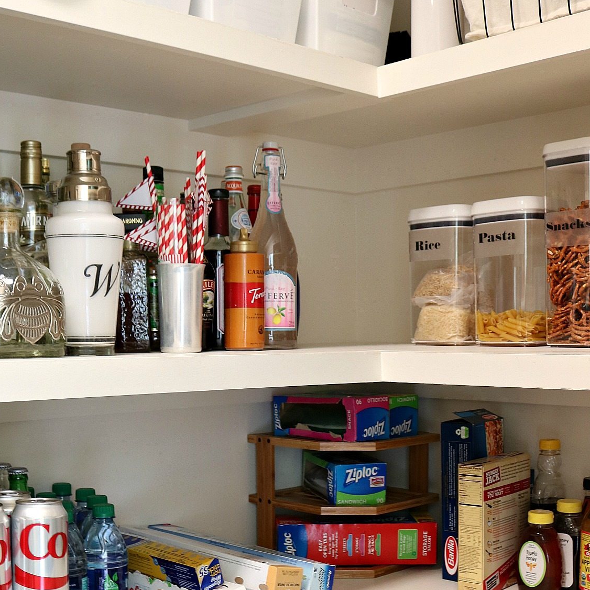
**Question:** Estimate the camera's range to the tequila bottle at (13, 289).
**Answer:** 1.38 m.

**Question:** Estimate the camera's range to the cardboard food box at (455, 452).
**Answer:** 1.88 m.

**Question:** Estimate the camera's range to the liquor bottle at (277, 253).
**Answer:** 1.74 m.

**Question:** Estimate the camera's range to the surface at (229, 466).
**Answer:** 1.98 m.

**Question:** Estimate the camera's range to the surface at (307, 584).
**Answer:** 1.66 m.

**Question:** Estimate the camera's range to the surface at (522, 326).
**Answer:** 1.67 m.

